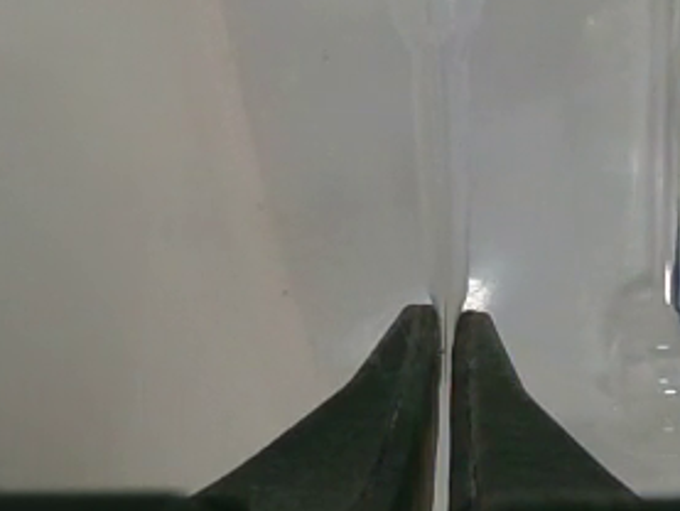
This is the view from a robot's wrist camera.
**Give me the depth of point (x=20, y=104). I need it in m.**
0.246 m.

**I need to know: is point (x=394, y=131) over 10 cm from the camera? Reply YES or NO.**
YES.

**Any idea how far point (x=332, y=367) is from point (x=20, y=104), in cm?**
10.6 cm.

